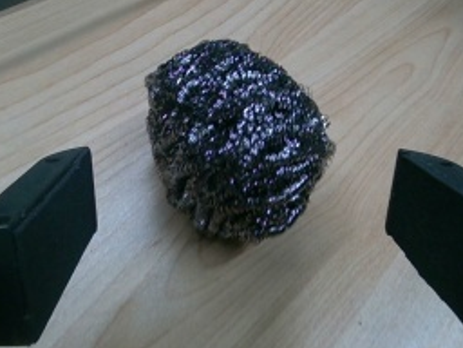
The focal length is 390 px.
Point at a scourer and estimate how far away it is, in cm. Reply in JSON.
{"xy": [243, 147], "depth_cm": 10.3}
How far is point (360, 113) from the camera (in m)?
0.18
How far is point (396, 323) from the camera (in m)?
0.12
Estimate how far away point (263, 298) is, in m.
0.12
